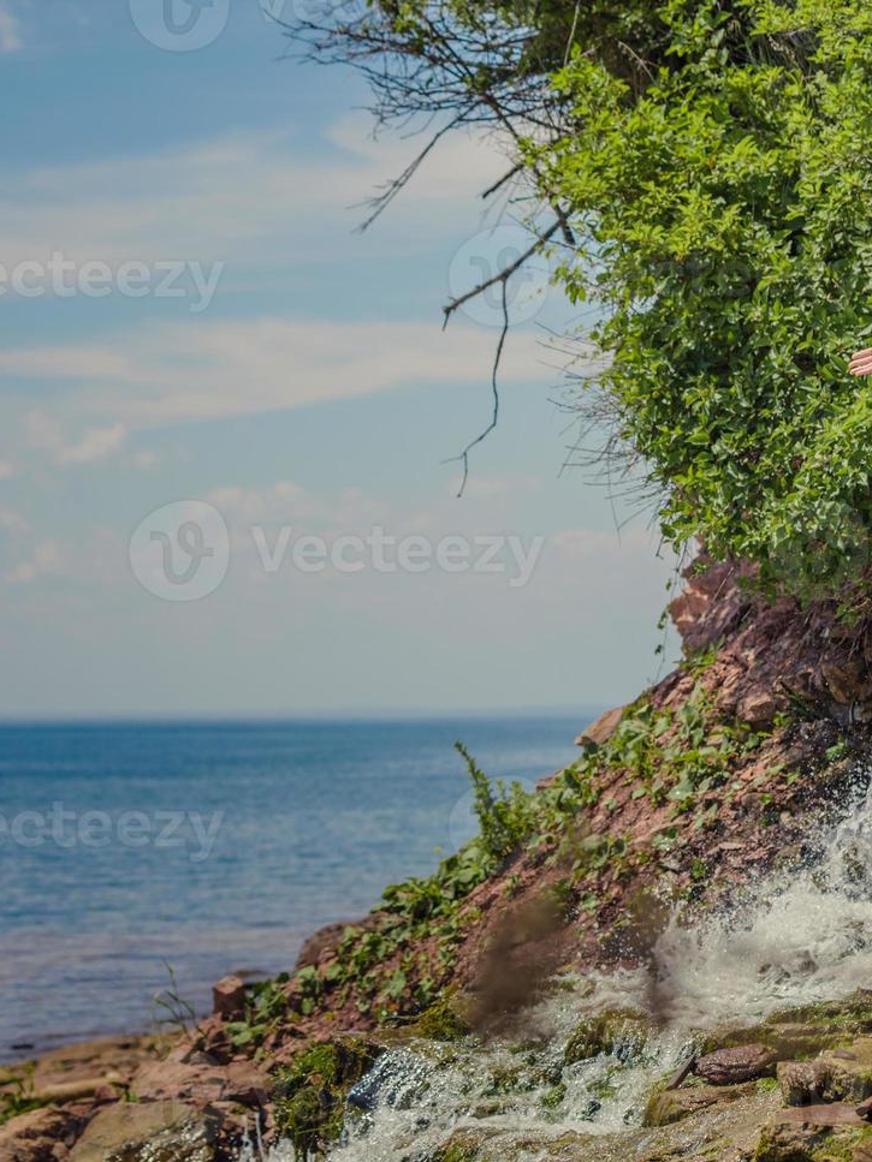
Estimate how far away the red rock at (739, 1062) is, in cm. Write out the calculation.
Endpoints: (692, 1071), (777, 1058)
Actual span ≈ 34.0 cm
Apparent span = √((777 - 692)² + (1071 - 1058)²) = 86 px
Focal length ≈ 1440 px
Depth = focal length · actual span / apparent span = 1440 · 34.0 / 86 = 569.3 cm
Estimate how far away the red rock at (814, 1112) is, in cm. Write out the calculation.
Endpoints: (776, 1115), (862, 1115)
Actual span ≈ 28.1 cm
Apparent span = 862 - 776 = 86 px
Depth = focal length · actual span / apparent span = 1440 · 28.1 / 86 = 470.5 cm
